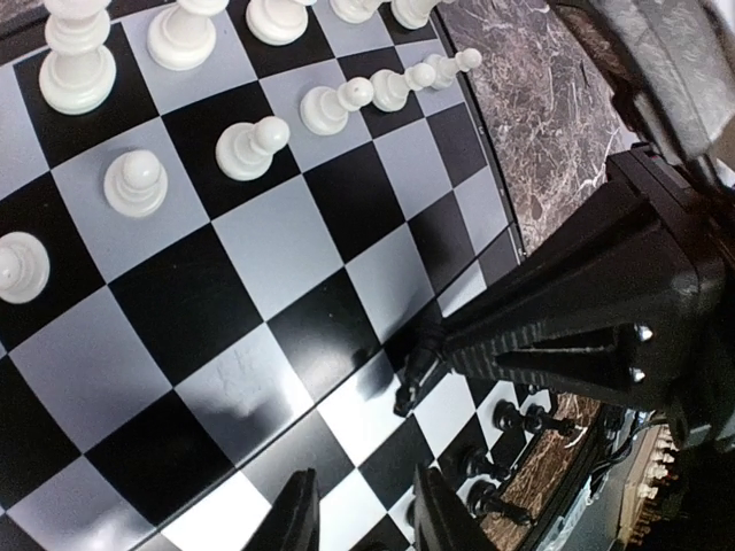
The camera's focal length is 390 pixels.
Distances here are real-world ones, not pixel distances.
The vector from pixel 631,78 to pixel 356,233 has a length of 9.2 centimeters.
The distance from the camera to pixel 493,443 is 18.3 centimeters.
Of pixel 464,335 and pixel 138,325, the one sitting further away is pixel 464,335.
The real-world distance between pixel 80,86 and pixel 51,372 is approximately 6.7 centimeters.
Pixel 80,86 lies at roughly 6.8 centimeters from the camera.
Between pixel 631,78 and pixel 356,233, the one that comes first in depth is pixel 631,78.
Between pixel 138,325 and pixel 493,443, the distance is 17.4 centimeters.
